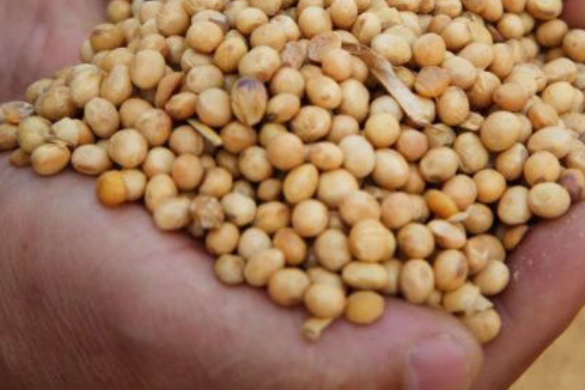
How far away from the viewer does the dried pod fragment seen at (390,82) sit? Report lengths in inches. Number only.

10.3

